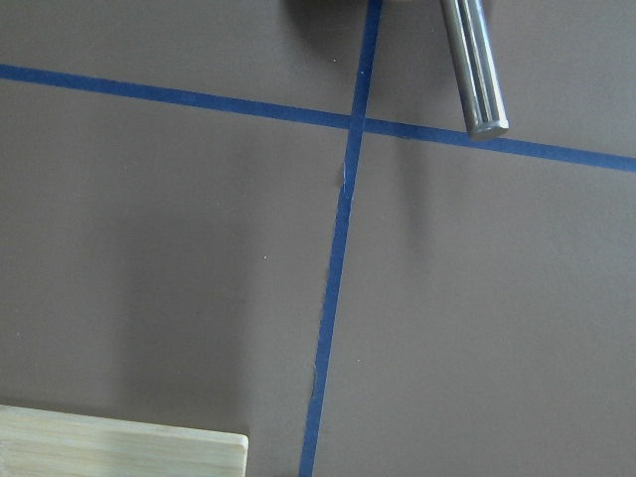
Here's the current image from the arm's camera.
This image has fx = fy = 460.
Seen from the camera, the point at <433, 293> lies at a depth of 33.8cm.
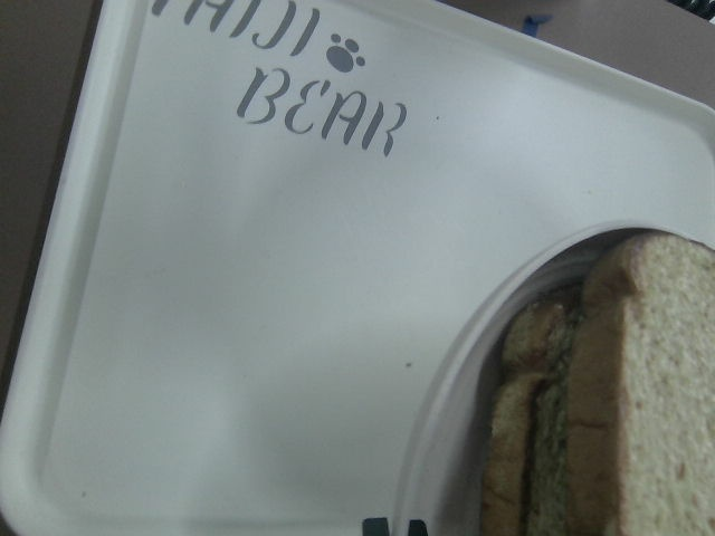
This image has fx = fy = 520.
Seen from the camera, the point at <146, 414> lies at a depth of 21.2cm.
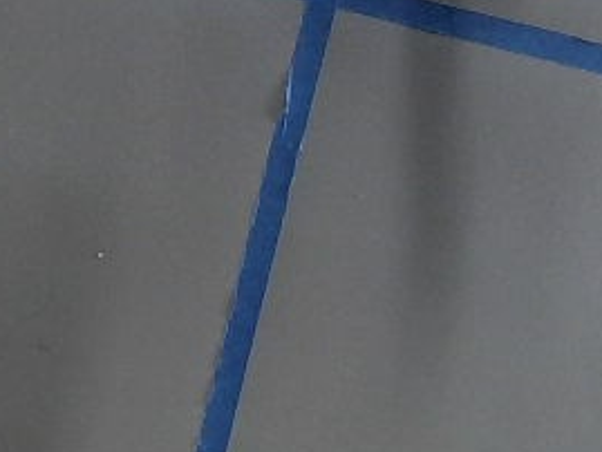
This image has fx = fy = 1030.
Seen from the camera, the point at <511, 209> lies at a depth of 36.1cm.
